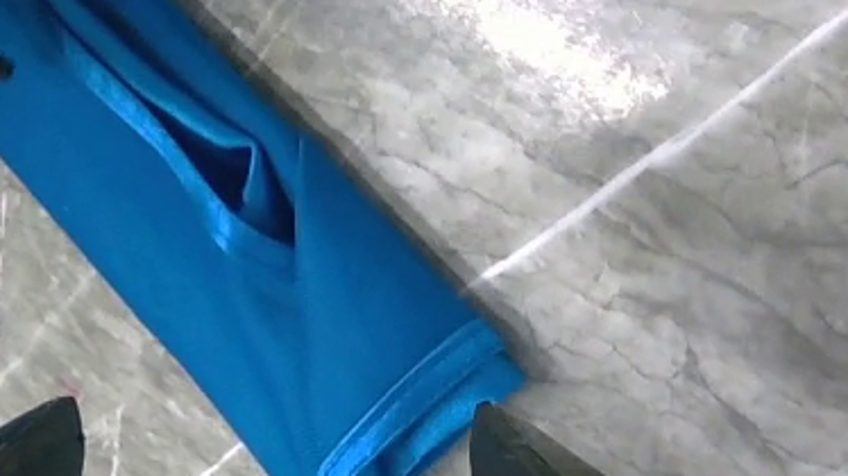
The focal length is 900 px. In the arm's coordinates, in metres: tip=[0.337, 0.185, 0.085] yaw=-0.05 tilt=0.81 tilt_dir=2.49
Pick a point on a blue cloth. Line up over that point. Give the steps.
Blue cloth: at (334, 347)
Spot straight below the gripper: (494, 292)
Offset right in the image ≈ -0.029 m
Offset up in the image ≈ -0.015 m
Image right, in the arm's axes = (cos(yaw), sin(yaw)) = (cos(-0.05), sin(-0.05)) = (0.999, -0.050)
Image up, in the arm's axes = (-sin(yaw), cos(yaw)) = (0.050, 0.999)
Move = offset right · image right + offset up · image up = -0.029 · (0.999, -0.050) + (-0.015) · (0.050, 0.999) = (-0.030, -0.014) m
Goal = tip + move = (0.337, 0.185) + (-0.030, -0.014) = (0.307, 0.171) m
Distance to move = √((-0.030)² + (-0.014)²) = 0.033 m
Lined up before moving (within 0.02 m)? 0.033 ≥ 0.02, so no
